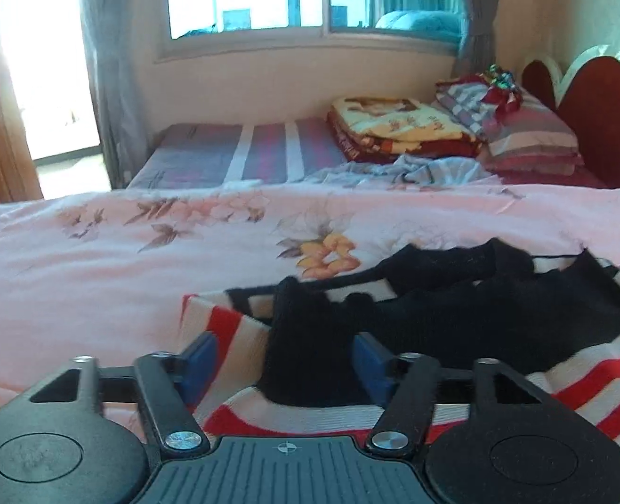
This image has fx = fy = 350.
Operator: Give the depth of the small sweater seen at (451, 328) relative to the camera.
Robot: 23.0 cm
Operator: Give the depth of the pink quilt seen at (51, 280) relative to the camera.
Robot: 28.1 cm
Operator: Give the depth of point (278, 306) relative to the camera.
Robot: 23.0 cm
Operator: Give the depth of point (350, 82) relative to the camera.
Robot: 162.9 cm
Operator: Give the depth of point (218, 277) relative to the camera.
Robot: 29.7 cm
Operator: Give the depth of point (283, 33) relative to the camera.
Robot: 151.4 cm
